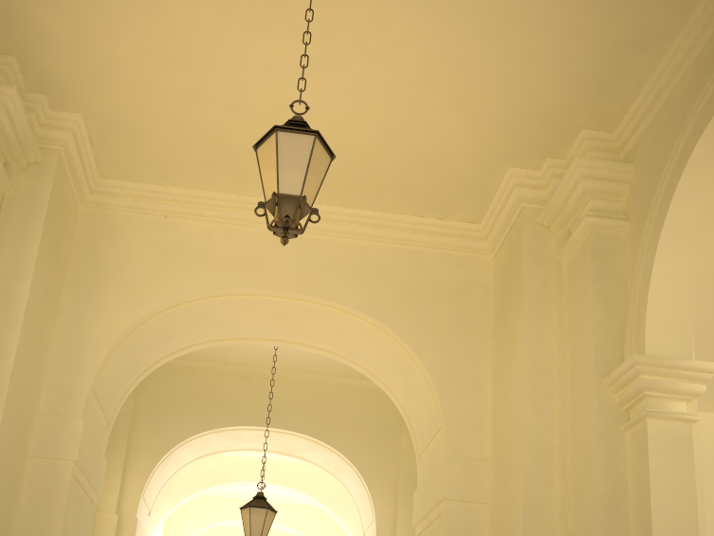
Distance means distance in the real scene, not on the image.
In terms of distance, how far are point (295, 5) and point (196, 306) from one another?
11.0 ft

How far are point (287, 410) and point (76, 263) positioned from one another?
5122 millimetres

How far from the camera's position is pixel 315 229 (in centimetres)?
910

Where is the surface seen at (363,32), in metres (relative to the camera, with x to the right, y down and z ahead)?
(0.04, -1.82, 7.04)

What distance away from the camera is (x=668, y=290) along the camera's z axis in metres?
6.60

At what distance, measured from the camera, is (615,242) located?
293 inches

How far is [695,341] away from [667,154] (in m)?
5.45

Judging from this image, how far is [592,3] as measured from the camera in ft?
22.0

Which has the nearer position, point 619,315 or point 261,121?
point 619,315

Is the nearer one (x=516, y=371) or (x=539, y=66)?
(x=539, y=66)

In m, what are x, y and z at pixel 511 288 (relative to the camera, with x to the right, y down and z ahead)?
(1.52, 0.22, 8.40)

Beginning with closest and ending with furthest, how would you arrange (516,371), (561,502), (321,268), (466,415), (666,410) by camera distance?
1. (666,410)
2. (561,502)
3. (516,371)
4. (466,415)
5. (321,268)

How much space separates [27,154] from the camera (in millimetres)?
7764

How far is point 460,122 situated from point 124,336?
12.6ft

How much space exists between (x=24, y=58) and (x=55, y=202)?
4.21ft

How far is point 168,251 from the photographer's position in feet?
29.0

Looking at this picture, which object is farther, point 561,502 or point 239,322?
point 239,322

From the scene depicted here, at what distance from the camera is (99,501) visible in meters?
11.7

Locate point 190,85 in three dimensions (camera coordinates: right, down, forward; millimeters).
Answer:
(-1472, -1569, 7661)

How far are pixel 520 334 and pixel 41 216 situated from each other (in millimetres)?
4551

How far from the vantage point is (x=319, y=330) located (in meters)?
9.46

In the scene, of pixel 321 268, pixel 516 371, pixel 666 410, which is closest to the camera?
pixel 666 410

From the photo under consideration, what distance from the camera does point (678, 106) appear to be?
6.91 metres
